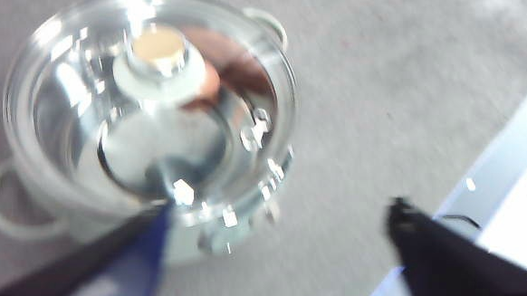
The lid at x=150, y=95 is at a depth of 32.3 centimeters.
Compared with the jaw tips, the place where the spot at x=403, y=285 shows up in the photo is lower.
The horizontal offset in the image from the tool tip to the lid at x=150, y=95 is 10.1 centimeters to the left.
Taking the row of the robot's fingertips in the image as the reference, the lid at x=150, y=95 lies above it.
